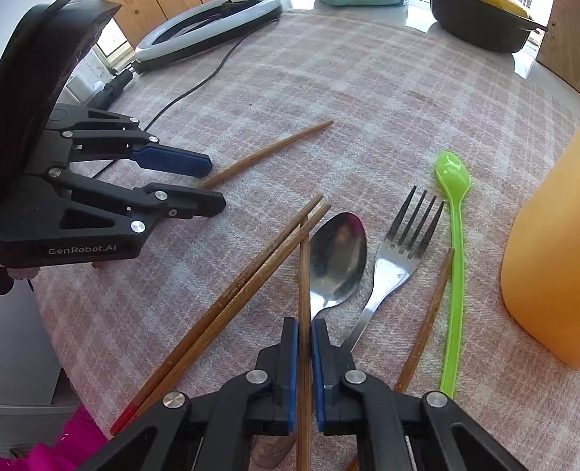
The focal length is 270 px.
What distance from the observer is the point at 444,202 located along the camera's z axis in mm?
142

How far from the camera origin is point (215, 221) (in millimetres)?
171

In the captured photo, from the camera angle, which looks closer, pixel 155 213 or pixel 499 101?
pixel 155 213

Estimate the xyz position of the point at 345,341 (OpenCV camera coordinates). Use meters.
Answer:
(0.027, 0.053, 0.123)

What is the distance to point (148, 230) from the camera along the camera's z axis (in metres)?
0.110

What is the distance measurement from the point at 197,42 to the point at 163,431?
0.383m

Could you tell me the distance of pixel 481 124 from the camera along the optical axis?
0.164m

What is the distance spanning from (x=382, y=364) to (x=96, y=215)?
155 millimetres

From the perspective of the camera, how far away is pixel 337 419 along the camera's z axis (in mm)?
60

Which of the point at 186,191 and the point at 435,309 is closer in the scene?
the point at 435,309

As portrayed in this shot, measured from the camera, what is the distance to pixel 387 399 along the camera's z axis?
6.1 cm

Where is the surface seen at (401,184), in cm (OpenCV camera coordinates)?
(7.0, -3.3, 15.6)

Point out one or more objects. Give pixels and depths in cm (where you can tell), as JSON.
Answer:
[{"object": "green plastic spoon", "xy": [455, 236], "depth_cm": 13.3}, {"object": "steel fork", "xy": [401, 249], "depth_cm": 13.9}, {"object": "wooden chopstick", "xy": [304, 266], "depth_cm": 13.6}, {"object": "steel spoon", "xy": [338, 252], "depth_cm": 13.7}, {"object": "tall yellow container", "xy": [577, 231]}]

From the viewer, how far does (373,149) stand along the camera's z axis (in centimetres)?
17.0

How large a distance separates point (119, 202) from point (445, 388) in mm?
187

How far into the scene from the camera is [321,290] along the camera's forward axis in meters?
0.134

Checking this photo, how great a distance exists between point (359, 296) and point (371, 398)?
0.075 m

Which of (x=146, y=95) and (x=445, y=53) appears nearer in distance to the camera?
(x=445, y=53)
